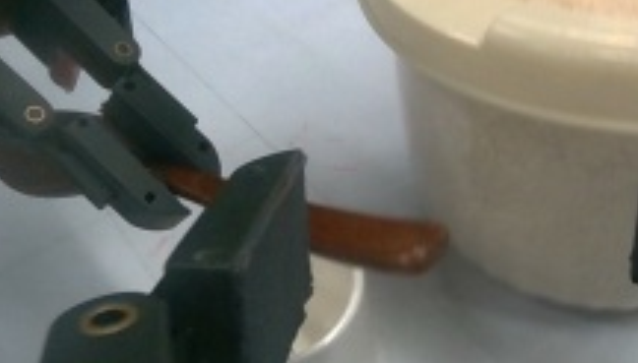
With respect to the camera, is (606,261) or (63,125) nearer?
(63,125)

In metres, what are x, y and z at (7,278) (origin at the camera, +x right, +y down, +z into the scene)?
(-0.152, 0.048, 0.344)

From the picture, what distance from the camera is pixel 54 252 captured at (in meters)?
0.352

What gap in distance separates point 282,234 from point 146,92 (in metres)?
0.126

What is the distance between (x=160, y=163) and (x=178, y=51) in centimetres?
27.9

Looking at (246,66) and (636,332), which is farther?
(246,66)

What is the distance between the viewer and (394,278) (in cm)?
30.3

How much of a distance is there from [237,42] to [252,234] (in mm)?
404

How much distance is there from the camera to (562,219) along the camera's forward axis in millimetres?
213

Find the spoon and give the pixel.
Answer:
[361,237]

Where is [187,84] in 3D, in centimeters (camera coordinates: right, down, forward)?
(-8.5, -6.5, 43.9)

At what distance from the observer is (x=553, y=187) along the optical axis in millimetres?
204

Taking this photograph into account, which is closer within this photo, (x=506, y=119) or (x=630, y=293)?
(x=506, y=119)

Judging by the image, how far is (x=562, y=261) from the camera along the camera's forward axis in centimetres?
23.0

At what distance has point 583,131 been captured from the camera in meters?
0.182

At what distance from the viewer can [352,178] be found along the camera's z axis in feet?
1.165

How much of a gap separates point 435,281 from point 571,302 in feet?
0.221

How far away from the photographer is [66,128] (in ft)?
0.611
